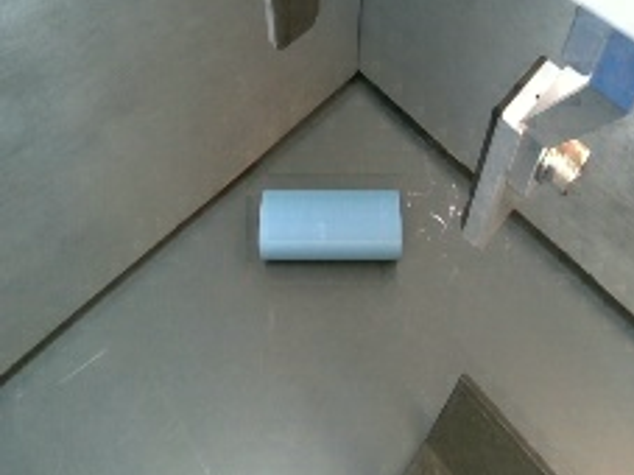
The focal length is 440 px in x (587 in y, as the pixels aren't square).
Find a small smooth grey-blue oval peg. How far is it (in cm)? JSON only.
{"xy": [333, 224], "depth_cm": 30.7}
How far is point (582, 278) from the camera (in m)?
0.32
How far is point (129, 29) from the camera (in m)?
0.30
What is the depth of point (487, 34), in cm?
34.8
